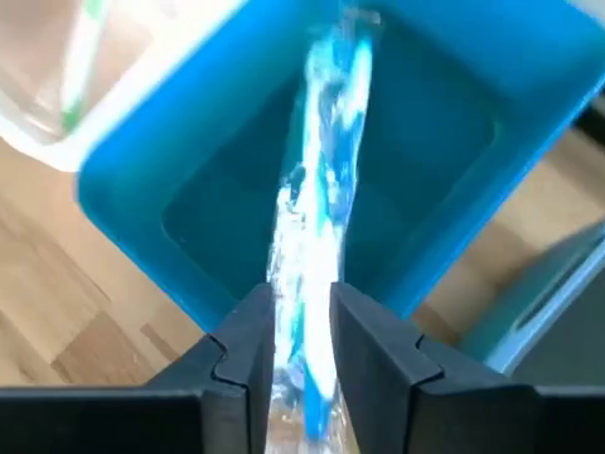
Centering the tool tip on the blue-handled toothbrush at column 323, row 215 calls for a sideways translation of 0.9 cm to the right.
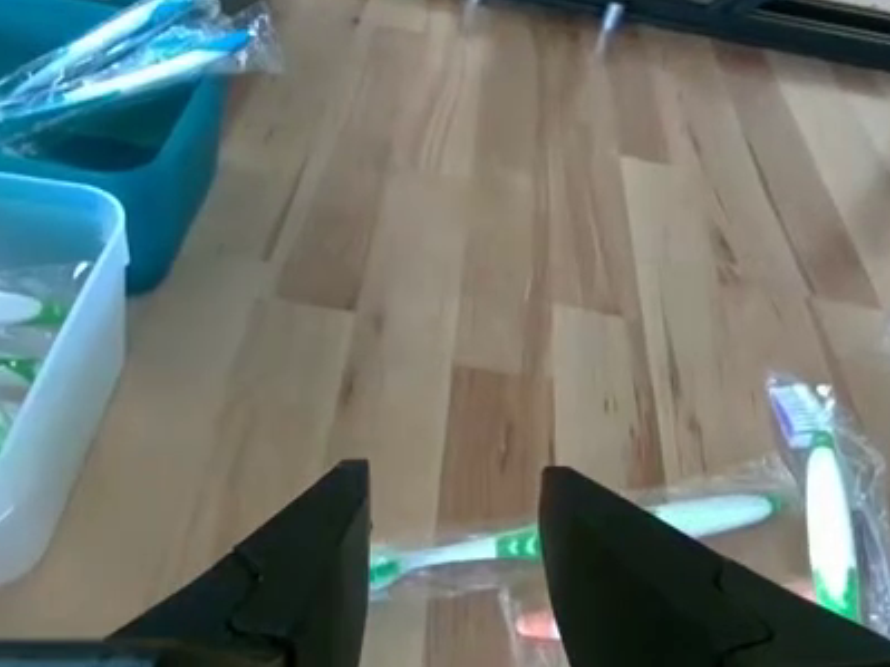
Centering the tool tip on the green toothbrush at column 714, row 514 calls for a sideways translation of 11.0 cm to the right.
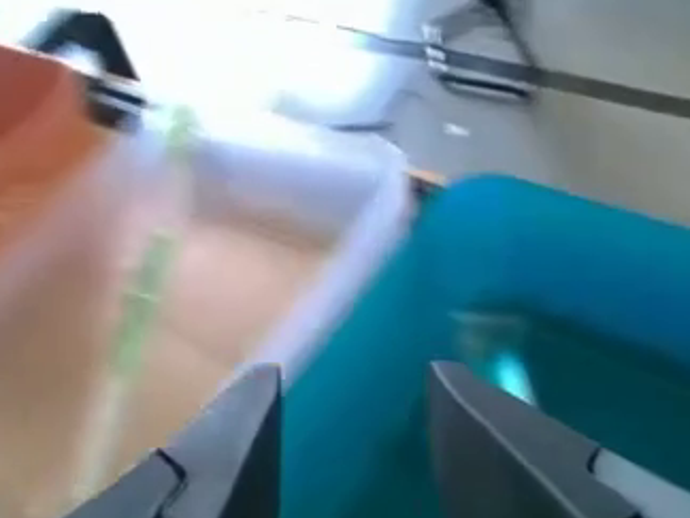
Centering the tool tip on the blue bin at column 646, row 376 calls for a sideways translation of 10.6 cm to the right.
